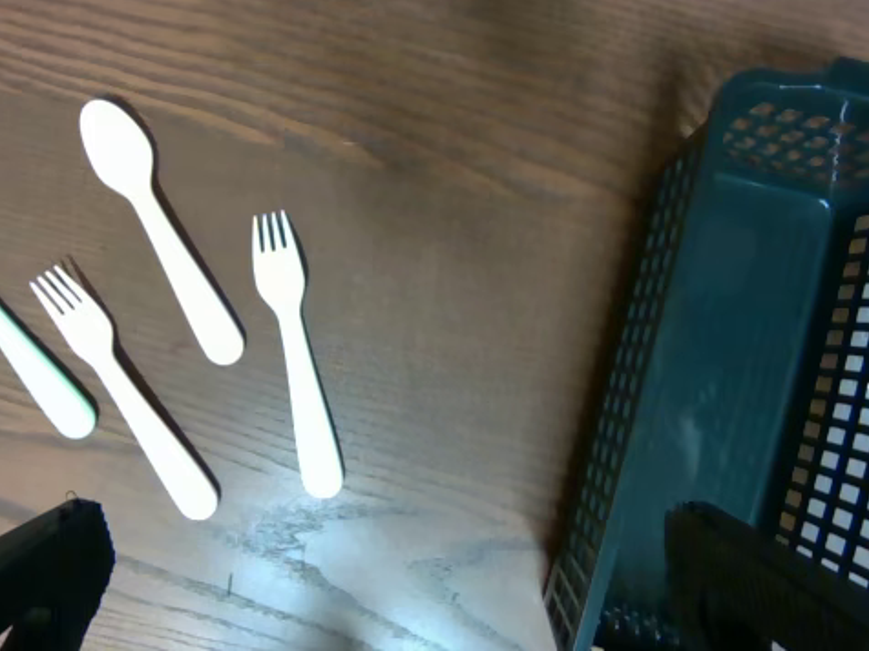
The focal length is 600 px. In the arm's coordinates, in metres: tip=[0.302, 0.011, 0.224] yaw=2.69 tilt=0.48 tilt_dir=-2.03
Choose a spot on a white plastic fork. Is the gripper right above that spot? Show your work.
White plastic fork: pixel (77, 314)
Where the gripper would land: (374, 393)
Offset right in the picture ≈ -0.167 m
Offset up in the picture ≈ 0.042 m
Picture right, in the arm's axes = (cos(yaw), sin(yaw)) = (cos(2.69), sin(2.69)) = (-0.900, 0.436)
Picture up, in the arm's axes = (-sin(yaw), cos(yaw)) = (-0.436, -0.900)
Move = offset right × picture right + offset up × picture up = -0.167 × (-0.900, 0.436) + 0.042 × (-0.436, -0.900) = (0.132, -0.111) m
Target = tip + move = (0.302, 0.011) + (0.132, -0.111) = (0.434, -0.100) m
Distance to move = √(0.132² + (-0.111)²) = 0.172 m
Lined up (within 0.02 m)? 0.172 ≥ 0.02, so no
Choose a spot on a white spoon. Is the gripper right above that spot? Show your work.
White spoon: pixel (119, 148)
Where the gripper would land: (374, 393)
Offset right in the picture ≈ -0.142 m
Offset up in the picture ≈ 0.133 m
Picture right, in the arm's axes = (cos(yaw), sin(yaw)) = (cos(2.69), sin(2.69)) = (-0.900, 0.436)
Picture up, in the arm's axes = (-sin(yaw), cos(yaw)) = (-0.436, -0.900)
Move = offset right × picture right + offset up × picture up = -0.142 × (-0.900, 0.436) + 0.133 × (-0.436, -0.900) = (0.070, -0.182) m
Target = tip + move = (0.302, 0.011) + (0.070, -0.182) = (0.372, -0.171) m
Distance to move = √(0.070² + (-0.182)²) = 0.195 m
Lined up (within 0.02 m)? 0.195 ≥ 0.02, so no
